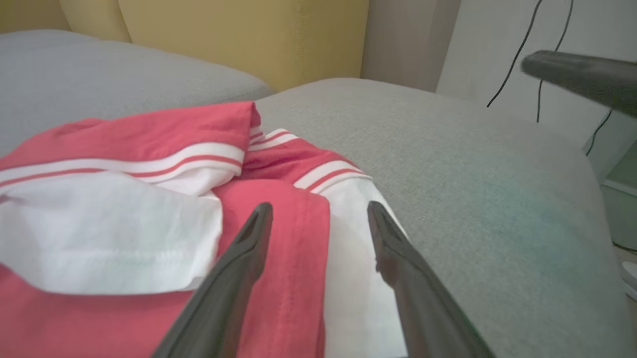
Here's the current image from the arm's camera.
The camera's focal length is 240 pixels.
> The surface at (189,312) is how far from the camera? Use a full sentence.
Seen from the camera, the surface at (189,312) lies at a depth of 5.9 centimetres.
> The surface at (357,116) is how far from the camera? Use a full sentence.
Seen from the camera, the surface at (357,116) lies at a depth of 35.3 centimetres.
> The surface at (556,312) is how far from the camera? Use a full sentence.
Seen from the camera, the surface at (556,312) lies at a depth of 14.9 centimetres.
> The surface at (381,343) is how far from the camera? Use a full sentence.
Seen from the camera, the surface at (381,343) lies at a depth of 11.7 centimetres.
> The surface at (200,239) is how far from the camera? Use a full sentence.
Seen from the camera, the surface at (200,239) lies at a depth of 11.9 centimetres.
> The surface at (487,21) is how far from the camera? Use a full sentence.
Seen from the camera, the surface at (487,21) lies at a depth of 61.8 centimetres.
